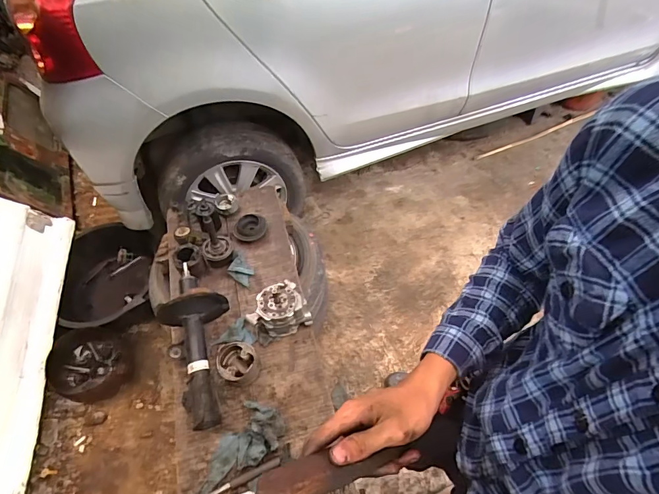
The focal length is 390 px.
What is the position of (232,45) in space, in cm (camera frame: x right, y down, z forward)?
(-28.7, -60.0, 114.8)

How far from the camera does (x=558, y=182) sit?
316 mm

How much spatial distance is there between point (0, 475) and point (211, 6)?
4.587ft

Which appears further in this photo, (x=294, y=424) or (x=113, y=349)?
(x=113, y=349)

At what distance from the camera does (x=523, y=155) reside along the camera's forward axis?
6.479 ft

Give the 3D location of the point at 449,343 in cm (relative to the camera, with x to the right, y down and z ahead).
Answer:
(12.5, 10.1, 40.5)

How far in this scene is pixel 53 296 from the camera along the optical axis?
137.6 centimetres

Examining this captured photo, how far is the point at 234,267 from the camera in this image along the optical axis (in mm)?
1039

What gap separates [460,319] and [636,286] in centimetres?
20.1

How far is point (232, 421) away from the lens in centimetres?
84.1

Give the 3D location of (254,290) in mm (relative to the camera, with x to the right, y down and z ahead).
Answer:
(-199, 116, 1021)

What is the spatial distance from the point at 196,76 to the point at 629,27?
168.8cm

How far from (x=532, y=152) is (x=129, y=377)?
2071mm

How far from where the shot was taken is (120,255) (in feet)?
5.335

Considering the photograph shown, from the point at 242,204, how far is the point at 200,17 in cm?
53.1

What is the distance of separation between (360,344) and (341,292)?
239 mm

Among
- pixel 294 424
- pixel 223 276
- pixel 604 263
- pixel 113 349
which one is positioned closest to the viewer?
pixel 604 263

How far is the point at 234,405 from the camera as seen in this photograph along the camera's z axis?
860 millimetres

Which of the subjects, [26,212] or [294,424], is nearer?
[294,424]

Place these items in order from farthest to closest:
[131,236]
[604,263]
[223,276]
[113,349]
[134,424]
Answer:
[131,236]
[113,349]
[134,424]
[223,276]
[604,263]

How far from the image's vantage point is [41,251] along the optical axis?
1.422m

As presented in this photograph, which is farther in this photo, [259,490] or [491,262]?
[491,262]

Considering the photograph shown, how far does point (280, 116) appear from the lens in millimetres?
1448
